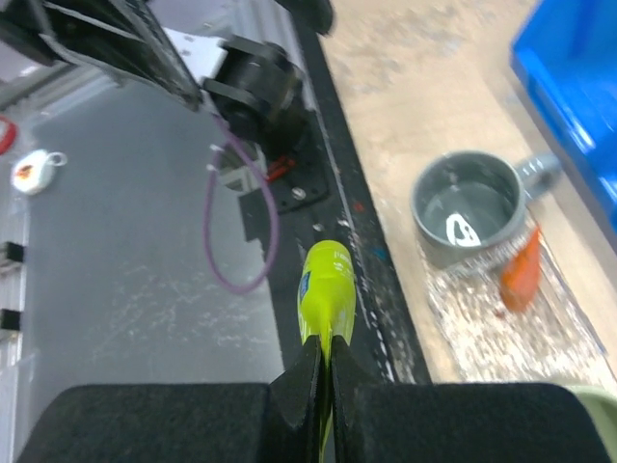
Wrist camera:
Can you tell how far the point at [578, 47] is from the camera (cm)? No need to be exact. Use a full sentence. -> The point at [578, 47] sits 42 cm from the camera.
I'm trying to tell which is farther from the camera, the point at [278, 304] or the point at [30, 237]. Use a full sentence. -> Between the point at [278, 304] and the point at [30, 237], the object deeper in the scene is the point at [30, 237].
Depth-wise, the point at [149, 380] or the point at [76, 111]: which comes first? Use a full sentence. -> Comparing the point at [149, 380] and the point at [76, 111], the smaller distance from the camera belongs to the point at [149, 380].
